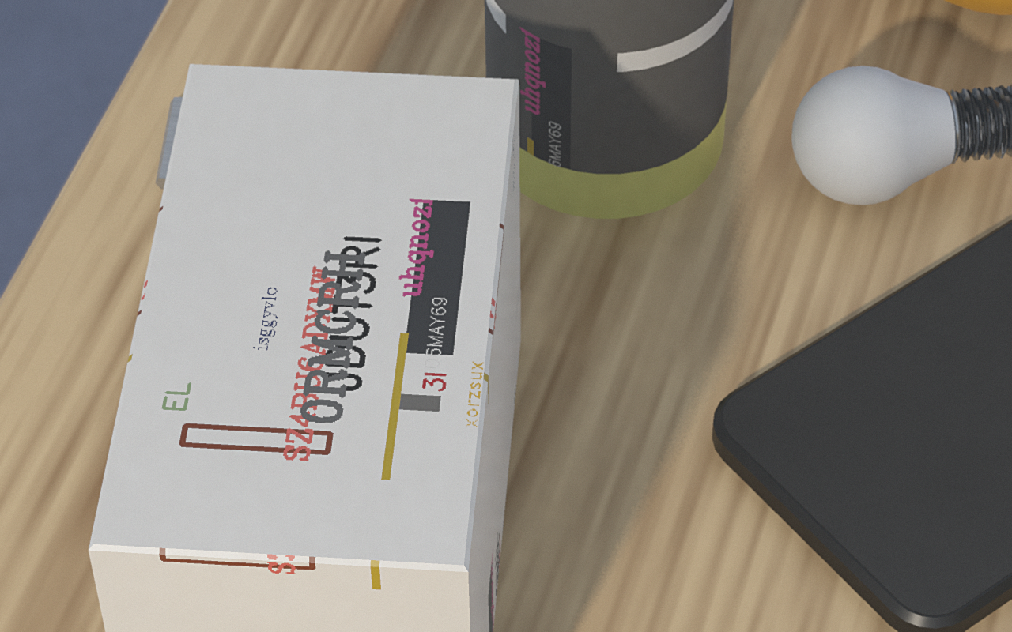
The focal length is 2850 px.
I need the actual distance from the box at (320, 361) to the surface at (993, 308), not the on-screen one. I need it in centimetres. Spell it out. Seventeen centimetres
Find how much deeper the surface at (123, 364) is than the box at (320, 361) in this image. I need it in centimetres. Spell it out. Eleven centimetres
What's the camera depth reading for the bulb at (893, 132) (centimetres)? Spell it out. Sixty-three centimetres
I want to know how far the surface at (972, 291) is from the camera. I need it in centimetres. Spell it out. Sixty-two centimetres
Has the surface at (993, 308) got more than 30 centimetres of space between it and the camera? Yes
What's the z-distance of the surface at (421, 69) from the camera (centimetres)? Spell it out. Sixty-eight centimetres
What's the camera's distance to the surface at (827, 507) (centimetres)? Spell it out. Fifty-nine centimetres
Along the viewing direction, how far away is the surface at (396, 621) (centimetres)? Spell it out. Fifty centimetres
